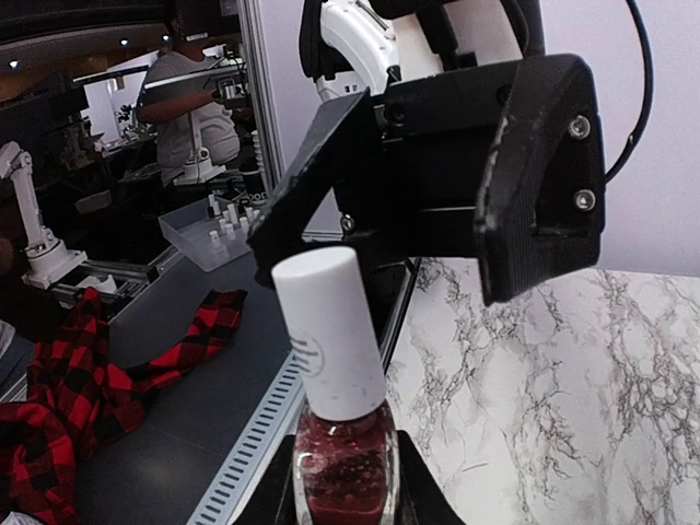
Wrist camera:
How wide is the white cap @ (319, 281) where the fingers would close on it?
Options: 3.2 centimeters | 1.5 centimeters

1.5 centimeters

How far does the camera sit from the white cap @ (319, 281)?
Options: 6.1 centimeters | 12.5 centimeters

6.1 centimeters

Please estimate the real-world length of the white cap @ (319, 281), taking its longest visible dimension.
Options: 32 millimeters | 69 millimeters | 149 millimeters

32 millimeters

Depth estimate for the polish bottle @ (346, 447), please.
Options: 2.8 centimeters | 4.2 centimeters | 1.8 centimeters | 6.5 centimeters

6.5 centimeters

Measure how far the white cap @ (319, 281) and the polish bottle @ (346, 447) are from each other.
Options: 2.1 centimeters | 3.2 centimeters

3.2 centimeters

